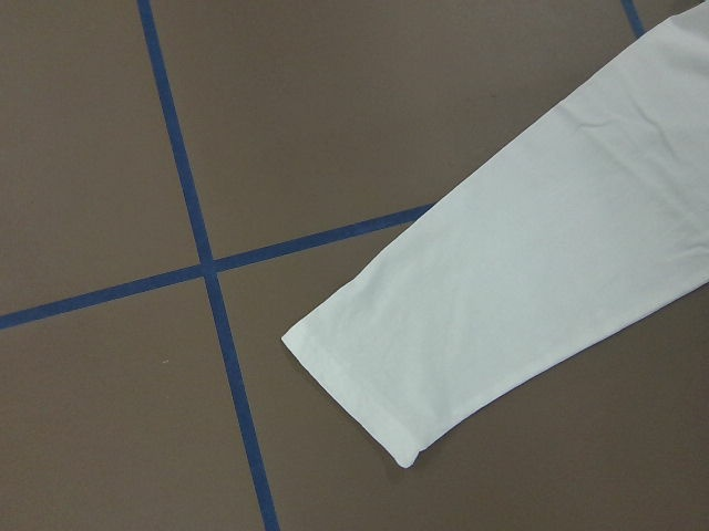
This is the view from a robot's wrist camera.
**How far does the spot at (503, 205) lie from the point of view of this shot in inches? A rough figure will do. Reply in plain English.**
From the viewpoint of this photo, the spot at (503, 205) is 16 in away.

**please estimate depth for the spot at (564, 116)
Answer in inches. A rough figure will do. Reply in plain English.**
The depth of the spot at (564, 116) is 17 in.

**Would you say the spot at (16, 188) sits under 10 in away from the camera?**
No

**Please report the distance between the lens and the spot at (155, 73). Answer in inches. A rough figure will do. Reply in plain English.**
The spot at (155, 73) appears at a camera distance of 16 in.

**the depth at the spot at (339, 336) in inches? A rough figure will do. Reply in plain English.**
The spot at (339, 336) lies at roughly 15 in from the camera.

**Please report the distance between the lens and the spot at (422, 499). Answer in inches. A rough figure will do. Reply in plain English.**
The estimated depth of the spot at (422, 499) from the camera is 15 in.

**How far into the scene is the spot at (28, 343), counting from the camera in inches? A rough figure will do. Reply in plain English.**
The camera sees the spot at (28, 343) at a depth of 15 in.

